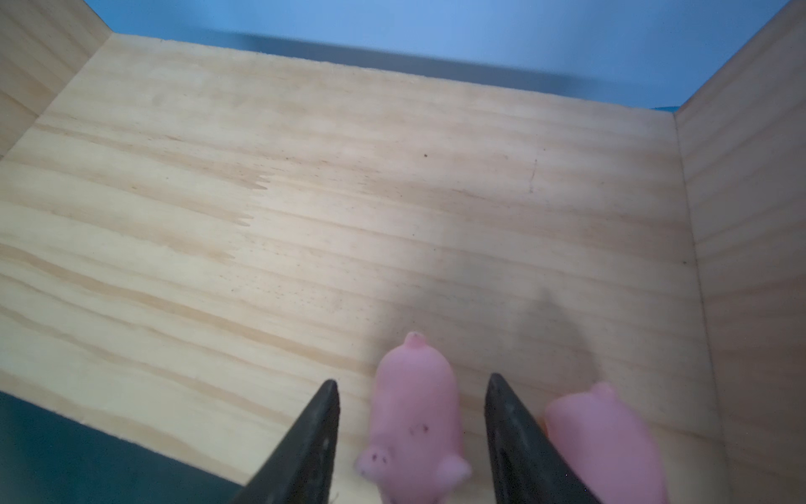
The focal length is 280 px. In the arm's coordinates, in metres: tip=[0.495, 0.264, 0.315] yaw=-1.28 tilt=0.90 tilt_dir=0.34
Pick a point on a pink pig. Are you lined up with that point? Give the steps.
Pink pig: pixel (412, 460)
Spot straight below the gripper: (402, 393)
Gap right in the picture ≈ 0.004 m
Gap up in the picture ≈ -0.016 m
Picture right, in the arm's axes = (cos(yaw), sin(yaw)) = (cos(-1.28), sin(-1.28)) = (0.287, -0.958)
Picture up, in the arm's axes = (-sin(yaw), cos(yaw)) = (0.958, 0.287)
Move = gap right × picture right + gap up × picture up = 0.004 × (0.287, -0.958) + (-0.016) × (0.958, 0.287) = (-0.014, -0.008) m
Goal = tip + move = (0.495, 0.264) + (-0.014, -0.008) = (0.481, 0.256) m
Distance to move = √((-0.014)² + (-0.008)²) = 0.016 m
Lined up (within 0.02 m)? 0.016 < 0.02, so yes
